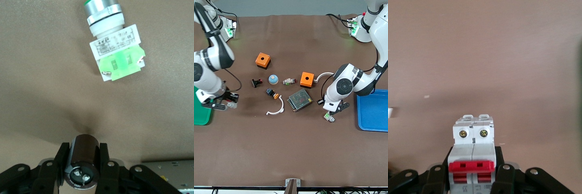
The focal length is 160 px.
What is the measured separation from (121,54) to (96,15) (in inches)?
1.32

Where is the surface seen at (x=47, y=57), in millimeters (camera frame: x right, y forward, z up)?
(-47, 147, 38)

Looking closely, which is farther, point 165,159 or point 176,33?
point 165,159

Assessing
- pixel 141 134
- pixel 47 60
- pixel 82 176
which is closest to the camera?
pixel 82 176

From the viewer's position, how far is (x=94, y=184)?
5.06 inches

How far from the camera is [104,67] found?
0.398 feet

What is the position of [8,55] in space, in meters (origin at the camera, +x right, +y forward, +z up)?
(-0.084, 0.147, 0.039)

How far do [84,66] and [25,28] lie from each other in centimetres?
6.2

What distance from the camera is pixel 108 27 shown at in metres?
0.115

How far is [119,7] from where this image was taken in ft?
0.376

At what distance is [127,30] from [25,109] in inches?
4.96

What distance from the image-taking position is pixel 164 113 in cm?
16.6

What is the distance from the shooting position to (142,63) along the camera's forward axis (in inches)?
4.92

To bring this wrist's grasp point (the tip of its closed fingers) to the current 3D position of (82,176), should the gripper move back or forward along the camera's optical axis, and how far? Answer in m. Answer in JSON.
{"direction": "back", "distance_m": 0.039}

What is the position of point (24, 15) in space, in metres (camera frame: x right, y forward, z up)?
(-0.063, 0.136, 0.072)

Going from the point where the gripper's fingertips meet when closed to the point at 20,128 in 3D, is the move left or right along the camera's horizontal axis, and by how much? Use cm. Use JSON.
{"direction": "left", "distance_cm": 7.2}

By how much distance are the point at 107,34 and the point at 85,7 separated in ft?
0.083

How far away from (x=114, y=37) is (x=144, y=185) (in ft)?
0.333

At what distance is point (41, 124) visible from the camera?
170 mm

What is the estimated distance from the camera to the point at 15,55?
147 mm

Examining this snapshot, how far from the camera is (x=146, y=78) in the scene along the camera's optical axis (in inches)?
6.04

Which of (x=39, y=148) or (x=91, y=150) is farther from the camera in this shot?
(x=39, y=148)

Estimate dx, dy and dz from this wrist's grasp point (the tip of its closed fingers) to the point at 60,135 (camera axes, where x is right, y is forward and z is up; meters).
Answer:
(-0.027, 0.011, 0.021)

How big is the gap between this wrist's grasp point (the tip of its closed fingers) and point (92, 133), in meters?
0.027

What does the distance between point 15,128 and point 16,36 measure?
0.318 feet

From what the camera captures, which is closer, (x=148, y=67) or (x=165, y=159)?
(x=148, y=67)

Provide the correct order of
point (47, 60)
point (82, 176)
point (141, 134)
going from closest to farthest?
point (82, 176), point (47, 60), point (141, 134)
